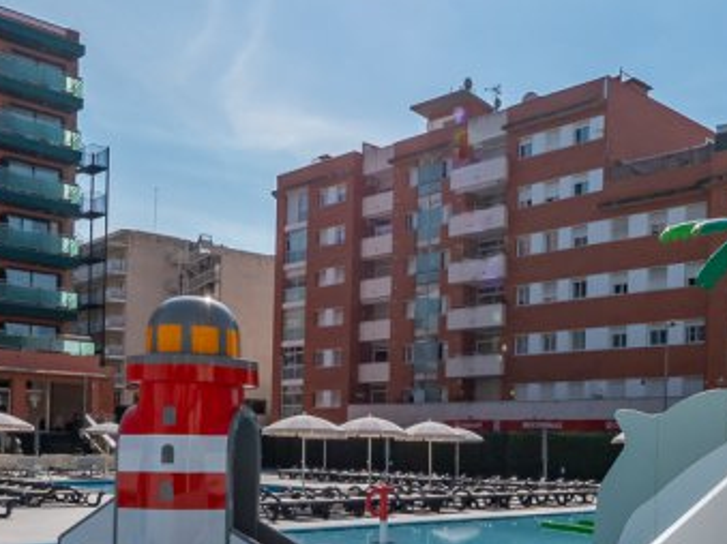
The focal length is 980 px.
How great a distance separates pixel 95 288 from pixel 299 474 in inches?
1842

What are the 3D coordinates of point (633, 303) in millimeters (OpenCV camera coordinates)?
(13563, 1532, 47569)

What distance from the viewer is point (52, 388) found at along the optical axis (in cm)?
5455

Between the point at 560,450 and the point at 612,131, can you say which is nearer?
the point at 560,450

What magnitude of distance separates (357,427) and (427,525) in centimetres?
549

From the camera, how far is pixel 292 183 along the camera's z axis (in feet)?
236

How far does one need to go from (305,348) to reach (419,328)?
11283mm

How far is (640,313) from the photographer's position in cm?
4717

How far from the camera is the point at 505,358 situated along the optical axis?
5370 centimetres

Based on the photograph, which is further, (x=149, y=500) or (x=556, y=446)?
(x=556, y=446)

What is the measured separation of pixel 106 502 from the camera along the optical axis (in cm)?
1643

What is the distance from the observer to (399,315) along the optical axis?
205ft

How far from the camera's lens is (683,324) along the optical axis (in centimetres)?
4515

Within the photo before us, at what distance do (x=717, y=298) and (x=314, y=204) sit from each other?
33.5 meters

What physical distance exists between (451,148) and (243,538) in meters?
47.2

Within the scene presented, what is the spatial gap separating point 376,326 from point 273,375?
11.4m

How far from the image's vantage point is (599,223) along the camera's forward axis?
50350 millimetres

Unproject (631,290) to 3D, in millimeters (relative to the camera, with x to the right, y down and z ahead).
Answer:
(13547, 897, 47938)

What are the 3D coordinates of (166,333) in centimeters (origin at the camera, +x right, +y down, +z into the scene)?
(-303, 101, 1633)

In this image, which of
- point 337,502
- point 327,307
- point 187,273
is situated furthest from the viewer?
point 187,273

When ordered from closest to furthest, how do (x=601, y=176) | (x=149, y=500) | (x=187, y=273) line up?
(x=149, y=500), (x=601, y=176), (x=187, y=273)

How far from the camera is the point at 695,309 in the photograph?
44.9 meters
